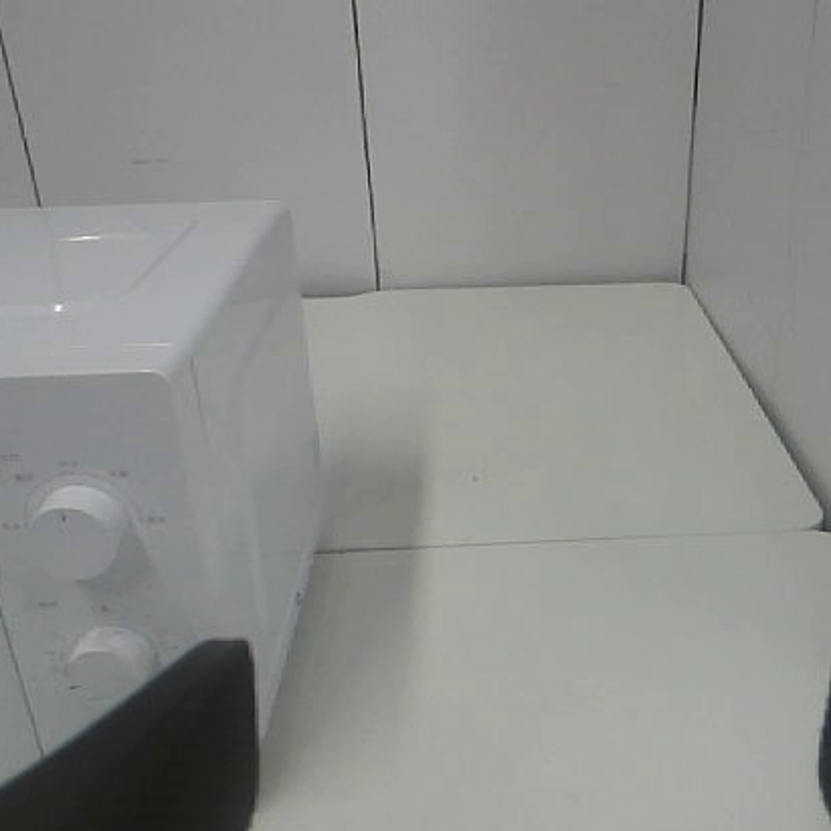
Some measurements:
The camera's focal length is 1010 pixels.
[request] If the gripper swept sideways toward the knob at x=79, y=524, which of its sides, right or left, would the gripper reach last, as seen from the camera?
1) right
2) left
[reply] 2
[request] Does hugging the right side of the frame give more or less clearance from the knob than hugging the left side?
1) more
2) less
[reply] 1
